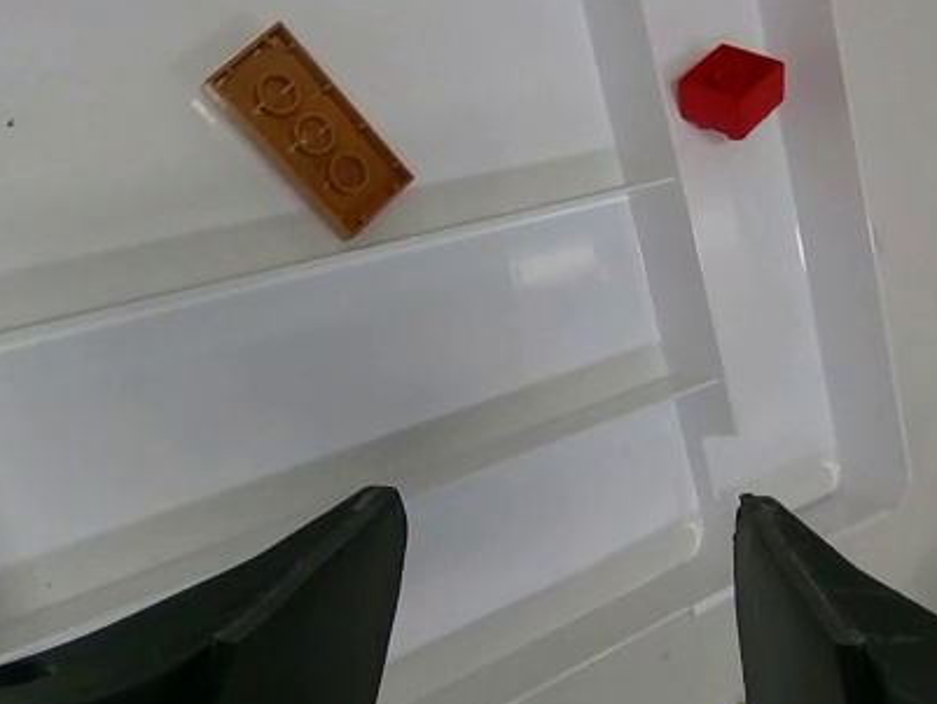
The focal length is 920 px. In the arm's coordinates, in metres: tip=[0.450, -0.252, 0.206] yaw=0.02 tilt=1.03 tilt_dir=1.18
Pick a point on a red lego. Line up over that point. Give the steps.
Red lego: pixel (730, 92)
Where the gripper would land: (269, 471)
Offset right in the picture ≈ 0.170 m
Offset up in the picture ≈ 0.151 m
Picture right, in the arm's axes = (cos(yaw), sin(yaw)) = (cos(0.02), sin(0.02)) = (1.000, 0.020)
Picture up, in the arm's axes = (-sin(yaw), cos(yaw)) = (-0.020, 1.000)
Move = offset right × picture right + offset up × picture up = 0.170 × (1.000, 0.020) + 0.151 × (-0.020, 1.000) = (0.167, 0.154) m
New position = tip + move = (0.450, -0.252) + (0.167, 0.154) = (0.617, -0.098) m
Distance to move = √(0.167² + 0.154²) = 0.227 m
Lined up before moving (within 0.02 m)? 0.227 ≥ 0.02, so no
